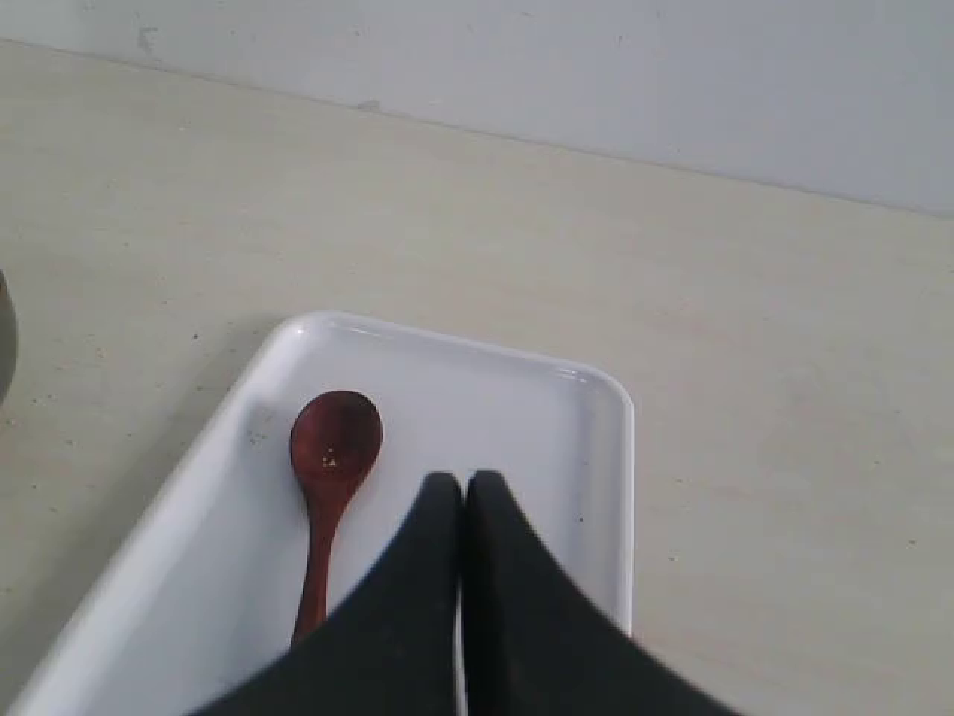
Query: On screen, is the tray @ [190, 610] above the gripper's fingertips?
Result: no
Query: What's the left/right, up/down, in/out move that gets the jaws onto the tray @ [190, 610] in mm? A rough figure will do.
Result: left: 105, down: 126, forward: 124
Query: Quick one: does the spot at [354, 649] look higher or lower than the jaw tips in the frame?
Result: lower
